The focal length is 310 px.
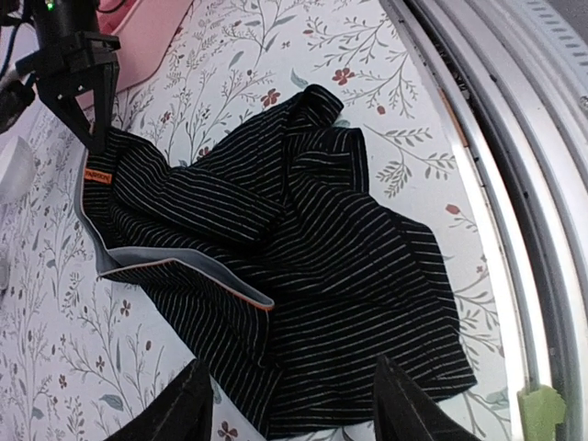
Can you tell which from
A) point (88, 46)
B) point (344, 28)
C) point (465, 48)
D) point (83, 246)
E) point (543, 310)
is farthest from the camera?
point (83, 246)

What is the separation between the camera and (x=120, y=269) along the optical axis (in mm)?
203

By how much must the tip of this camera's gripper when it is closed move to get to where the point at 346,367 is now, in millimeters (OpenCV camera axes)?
(30, 30, 61)

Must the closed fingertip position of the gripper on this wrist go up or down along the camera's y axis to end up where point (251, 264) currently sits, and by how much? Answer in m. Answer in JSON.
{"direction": "up", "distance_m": 0.023}

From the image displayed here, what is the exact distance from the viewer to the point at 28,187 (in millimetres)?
389

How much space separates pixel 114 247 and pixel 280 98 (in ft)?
0.584

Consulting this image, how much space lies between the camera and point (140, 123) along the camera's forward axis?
12.40 inches

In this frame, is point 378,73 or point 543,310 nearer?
point 543,310

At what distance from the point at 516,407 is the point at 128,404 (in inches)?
10.63

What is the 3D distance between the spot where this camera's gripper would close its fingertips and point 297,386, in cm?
7.8

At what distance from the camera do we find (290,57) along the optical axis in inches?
10.31

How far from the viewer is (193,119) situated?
0.914 feet

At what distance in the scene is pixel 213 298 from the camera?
7.43 inches

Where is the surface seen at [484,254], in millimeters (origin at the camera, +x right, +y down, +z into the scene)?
(108, 22, 151)

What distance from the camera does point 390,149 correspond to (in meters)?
0.195

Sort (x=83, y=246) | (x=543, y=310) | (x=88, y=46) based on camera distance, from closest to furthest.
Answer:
1. (x=543, y=310)
2. (x=88, y=46)
3. (x=83, y=246)

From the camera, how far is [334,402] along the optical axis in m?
0.149

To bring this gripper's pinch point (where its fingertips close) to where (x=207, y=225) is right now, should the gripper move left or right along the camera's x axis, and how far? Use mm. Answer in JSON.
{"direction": "left", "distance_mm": 55}

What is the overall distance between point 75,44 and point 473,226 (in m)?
0.287

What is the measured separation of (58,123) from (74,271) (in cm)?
34.1

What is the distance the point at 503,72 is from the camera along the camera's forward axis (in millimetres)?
181

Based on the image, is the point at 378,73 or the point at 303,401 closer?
the point at 303,401

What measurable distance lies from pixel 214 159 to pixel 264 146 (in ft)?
0.151

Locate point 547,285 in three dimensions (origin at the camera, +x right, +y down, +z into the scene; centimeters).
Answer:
(15.0, 4.1, 13.9)

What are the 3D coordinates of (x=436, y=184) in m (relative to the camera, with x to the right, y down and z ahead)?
(0.088, -0.019, 0.176)

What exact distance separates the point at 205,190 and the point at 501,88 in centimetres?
22.5

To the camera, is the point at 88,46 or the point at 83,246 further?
the point at 83,246
